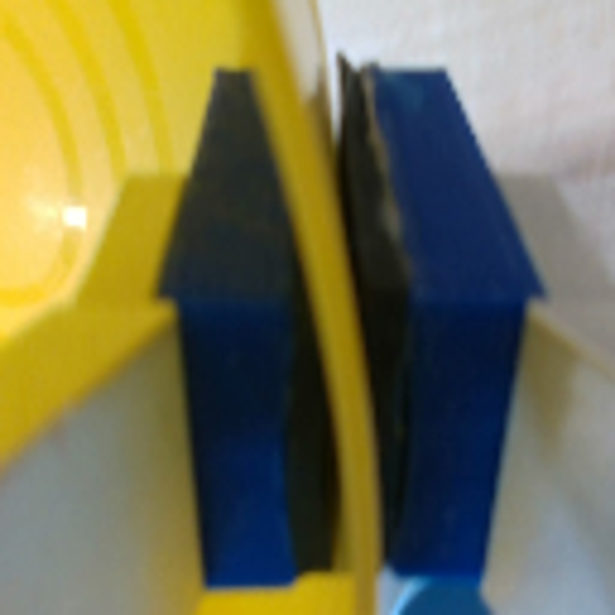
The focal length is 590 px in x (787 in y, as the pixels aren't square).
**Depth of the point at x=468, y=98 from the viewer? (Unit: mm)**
216mm.

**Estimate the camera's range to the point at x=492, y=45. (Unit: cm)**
20.9cm.

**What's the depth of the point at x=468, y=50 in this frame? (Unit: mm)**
210mm.

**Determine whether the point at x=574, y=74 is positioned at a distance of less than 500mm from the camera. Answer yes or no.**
Yes.

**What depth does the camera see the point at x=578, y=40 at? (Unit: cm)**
20.9cm.

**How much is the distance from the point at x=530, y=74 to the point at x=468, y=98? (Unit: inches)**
0.9in.

